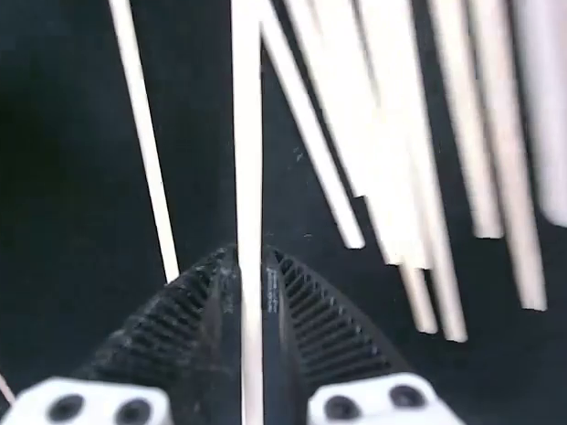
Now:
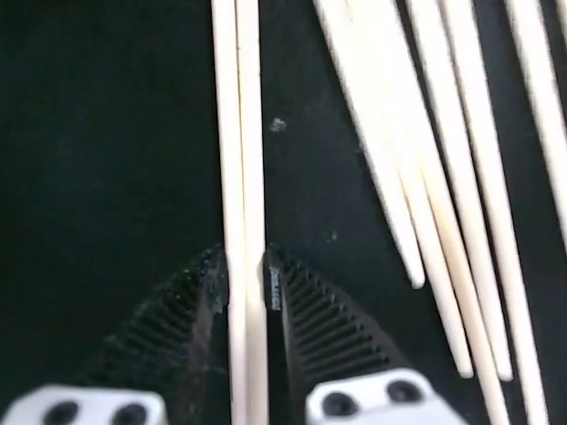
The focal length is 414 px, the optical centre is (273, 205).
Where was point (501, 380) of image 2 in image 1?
[422, 267]
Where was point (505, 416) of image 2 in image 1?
[426, 295]
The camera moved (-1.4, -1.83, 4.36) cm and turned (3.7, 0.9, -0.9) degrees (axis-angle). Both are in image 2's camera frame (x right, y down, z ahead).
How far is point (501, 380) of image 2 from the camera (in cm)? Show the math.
In image 1: (422, 267)
Lens distortion: small
With the camera's turn undone = (422, 267) rotated by (-3.7, -0.9, 0.9) degrees = (415, 297)
Parallax in x = 415 − 501 = -86 px
Pixels from centre = 415 − 273 = 142 px
Depth = (focal length × move right − pixels from centre × move ahead) / parallax = (414 × (-1.4) − 142 × 4.36) / (-86) = (-579.6 − 619.12) / (-86) = -1198.72 / (-86) = 13.9 cm
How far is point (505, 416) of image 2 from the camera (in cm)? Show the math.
In image 1: (426, 295)
Lens distortion: small
With the camera's turn undone = (426, 295) rotated by (-3.7, -0.9, 0.9) degrees = (419, 325)
Parallax in y = 325 − 416 = -91 px
Pixels from centre = 325 − 205 = 120 px
Depth = (focal length × move down − pixels from centre × move ahead) / parallax = (414 × (-1.83) − 120 × 4.36) / (-91) = (-757.62 − 523.2) / (-91) = -1280.82 / (-91) = 14.1 cm
